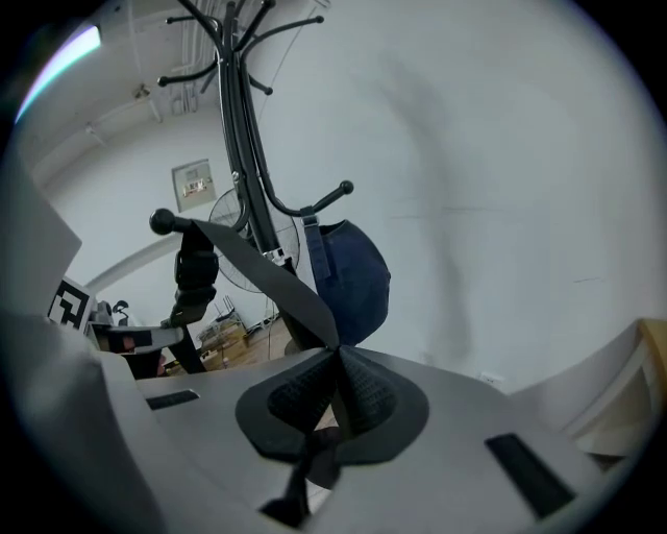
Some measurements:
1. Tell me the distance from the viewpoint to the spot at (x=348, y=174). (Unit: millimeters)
Roughly 601 millimeters.
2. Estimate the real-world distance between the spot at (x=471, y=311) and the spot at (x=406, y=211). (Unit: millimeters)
Roughly 374 millimeters.
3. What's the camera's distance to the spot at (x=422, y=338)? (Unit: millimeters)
Roughly 578 millimeters.
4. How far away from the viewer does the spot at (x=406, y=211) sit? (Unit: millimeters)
Roughly 462 millimeters.
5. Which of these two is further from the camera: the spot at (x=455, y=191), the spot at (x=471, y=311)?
The spot at (x=471, y=311).
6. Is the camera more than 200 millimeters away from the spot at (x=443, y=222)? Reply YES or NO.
YES.
